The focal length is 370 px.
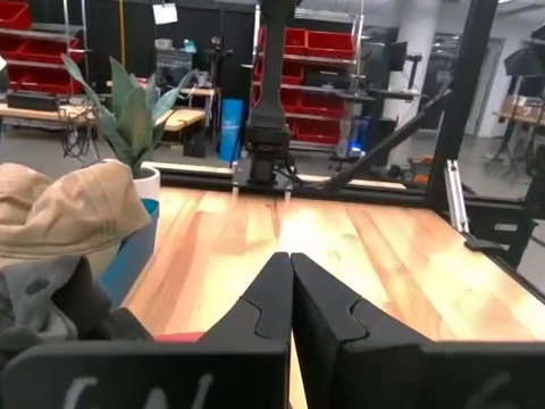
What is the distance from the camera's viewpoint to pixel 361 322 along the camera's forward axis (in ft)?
0.217

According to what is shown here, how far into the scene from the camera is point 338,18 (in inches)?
191.54

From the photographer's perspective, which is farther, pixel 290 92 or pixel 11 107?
pixel 290 92

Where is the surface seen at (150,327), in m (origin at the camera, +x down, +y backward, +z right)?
(0.121, -0.353, -0.120)

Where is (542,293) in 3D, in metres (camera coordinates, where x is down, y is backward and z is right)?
(0.119, -0.499, 0.359)

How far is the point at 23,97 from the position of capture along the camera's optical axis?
2071 mm

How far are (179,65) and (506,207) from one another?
504.5 cm

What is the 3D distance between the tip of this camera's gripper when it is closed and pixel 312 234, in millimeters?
497

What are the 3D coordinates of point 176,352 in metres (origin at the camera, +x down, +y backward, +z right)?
(0.014, -0.034, -0.009)

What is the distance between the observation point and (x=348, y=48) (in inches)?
189.32

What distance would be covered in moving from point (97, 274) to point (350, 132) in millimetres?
4623

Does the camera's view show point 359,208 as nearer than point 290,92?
Yes

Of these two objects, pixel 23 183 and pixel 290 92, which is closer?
pixel 23 183

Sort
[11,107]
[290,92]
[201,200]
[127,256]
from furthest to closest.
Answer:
1. [290,92]
2. [11,107]
3. [201,200]
4. [127,256]

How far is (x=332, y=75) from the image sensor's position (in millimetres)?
4835

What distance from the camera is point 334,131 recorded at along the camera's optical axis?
4984mm

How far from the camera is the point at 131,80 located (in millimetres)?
508

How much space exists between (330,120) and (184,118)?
3.086 meters

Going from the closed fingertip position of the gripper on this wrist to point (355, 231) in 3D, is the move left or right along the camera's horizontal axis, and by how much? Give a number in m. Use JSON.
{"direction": "right", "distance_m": 0.137}

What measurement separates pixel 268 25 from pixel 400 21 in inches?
183.96

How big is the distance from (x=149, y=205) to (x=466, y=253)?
0.495 meters

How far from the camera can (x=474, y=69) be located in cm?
68.7

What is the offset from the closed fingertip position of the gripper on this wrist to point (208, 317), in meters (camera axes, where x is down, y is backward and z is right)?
(0.097, -0.268, -0.072)

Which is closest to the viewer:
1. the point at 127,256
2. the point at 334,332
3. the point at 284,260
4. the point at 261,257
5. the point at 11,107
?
the point at 334,332

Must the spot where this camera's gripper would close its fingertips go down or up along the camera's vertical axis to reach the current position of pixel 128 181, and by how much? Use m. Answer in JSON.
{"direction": "up", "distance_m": 0.045}

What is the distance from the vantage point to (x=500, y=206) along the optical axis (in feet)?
2.601

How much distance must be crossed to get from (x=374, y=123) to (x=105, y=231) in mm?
4448
